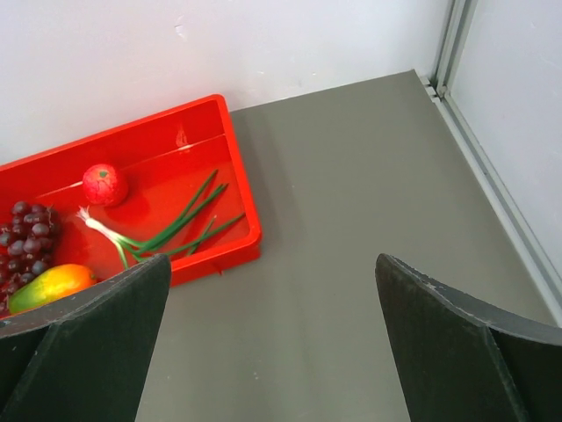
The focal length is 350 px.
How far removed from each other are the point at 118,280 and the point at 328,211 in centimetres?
42.0

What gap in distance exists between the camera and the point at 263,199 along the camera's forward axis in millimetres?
540

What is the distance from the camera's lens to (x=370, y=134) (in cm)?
57.8

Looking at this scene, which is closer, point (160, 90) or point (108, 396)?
point (108, 396)

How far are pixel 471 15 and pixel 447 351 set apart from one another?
60.3 cm

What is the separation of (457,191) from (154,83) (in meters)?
0.529

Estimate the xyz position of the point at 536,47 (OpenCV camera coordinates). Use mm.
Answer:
(298, -194, 398)

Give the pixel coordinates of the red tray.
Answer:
[241, 198]

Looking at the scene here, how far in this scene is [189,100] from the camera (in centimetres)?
64.4

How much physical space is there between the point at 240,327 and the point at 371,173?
299 mm

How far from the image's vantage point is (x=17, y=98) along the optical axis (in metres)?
0.588

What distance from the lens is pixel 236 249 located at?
412 mm

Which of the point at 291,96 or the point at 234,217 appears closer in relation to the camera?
the point at 234,217

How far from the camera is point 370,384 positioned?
0.380 meters

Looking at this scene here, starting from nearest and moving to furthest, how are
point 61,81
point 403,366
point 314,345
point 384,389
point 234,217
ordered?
1. point 403,366
2. point 384,389
3. point 314,345
4. point 234,217
5. point 61,81

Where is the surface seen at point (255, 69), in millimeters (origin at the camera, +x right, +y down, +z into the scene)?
(-46, -257, 612)

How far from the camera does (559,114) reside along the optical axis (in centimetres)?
38.0

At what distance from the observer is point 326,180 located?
0.540 meters
